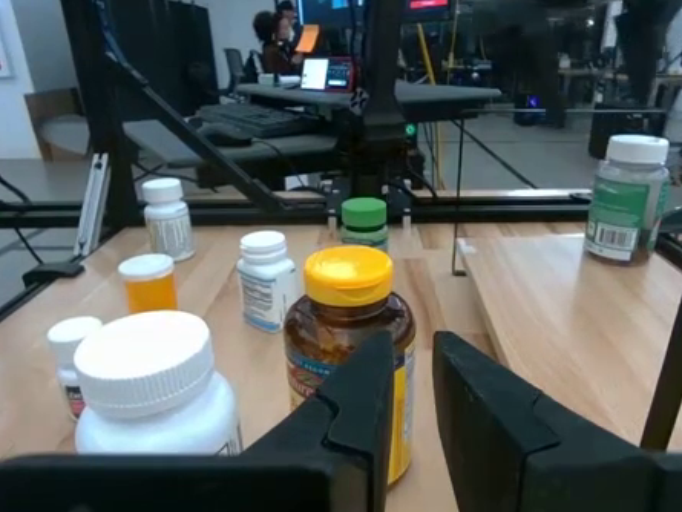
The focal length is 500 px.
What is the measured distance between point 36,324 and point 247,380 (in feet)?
0.827

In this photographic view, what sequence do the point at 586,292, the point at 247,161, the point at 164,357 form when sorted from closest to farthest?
1. the point at 164,357
2. the point at 586,292
3. the point at 247,161

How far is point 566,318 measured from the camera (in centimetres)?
37.5

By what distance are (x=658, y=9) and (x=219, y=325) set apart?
0.443 m

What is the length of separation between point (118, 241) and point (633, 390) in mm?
658

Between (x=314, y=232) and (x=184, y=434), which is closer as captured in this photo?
(x=184, y=434)

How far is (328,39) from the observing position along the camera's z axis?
4.468 feet

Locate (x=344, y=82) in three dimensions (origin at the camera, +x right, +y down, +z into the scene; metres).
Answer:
(0.009, -0.405, 1.164)

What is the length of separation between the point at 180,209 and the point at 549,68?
18.38 inches

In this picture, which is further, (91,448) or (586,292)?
(586,292)

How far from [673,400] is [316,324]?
158 mm

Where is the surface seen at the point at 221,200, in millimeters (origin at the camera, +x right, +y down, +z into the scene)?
(-192, -90, 821)

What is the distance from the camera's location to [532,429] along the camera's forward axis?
0.062m

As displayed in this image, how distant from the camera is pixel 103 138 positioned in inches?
28.14

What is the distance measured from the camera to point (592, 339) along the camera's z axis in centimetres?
34.8

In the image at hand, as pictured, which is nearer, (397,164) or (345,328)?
(345,328)

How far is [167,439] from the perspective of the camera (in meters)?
0.195

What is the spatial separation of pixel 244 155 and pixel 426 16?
516 millimetres

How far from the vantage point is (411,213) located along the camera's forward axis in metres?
0.731

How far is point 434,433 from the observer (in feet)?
1.094

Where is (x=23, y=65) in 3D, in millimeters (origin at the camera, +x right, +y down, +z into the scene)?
(-2696, -1625, 4389)

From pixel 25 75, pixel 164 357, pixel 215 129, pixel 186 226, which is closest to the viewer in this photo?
pixel 164 357

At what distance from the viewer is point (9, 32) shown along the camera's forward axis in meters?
4.295
